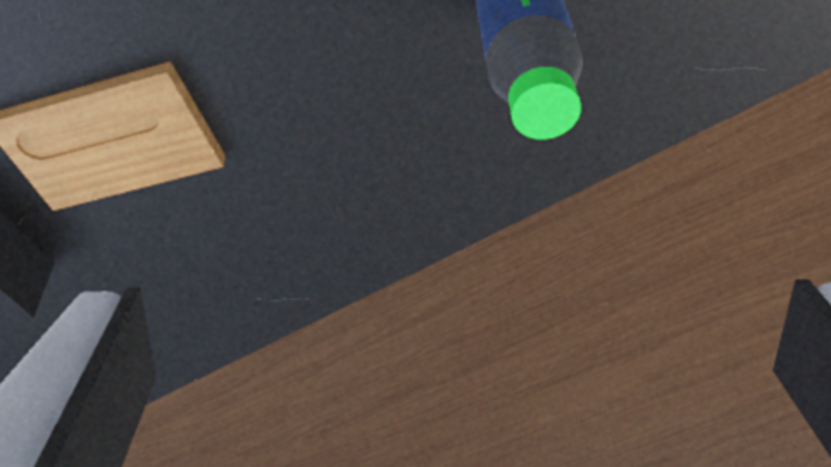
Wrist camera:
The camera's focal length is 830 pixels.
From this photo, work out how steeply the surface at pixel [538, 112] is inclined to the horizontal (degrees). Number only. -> 0
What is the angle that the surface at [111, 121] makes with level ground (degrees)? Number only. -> 0
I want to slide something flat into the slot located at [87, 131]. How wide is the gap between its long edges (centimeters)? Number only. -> 2.3
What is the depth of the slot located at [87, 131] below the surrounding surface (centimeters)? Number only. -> 0.3
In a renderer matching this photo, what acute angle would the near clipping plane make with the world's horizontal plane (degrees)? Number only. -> 45
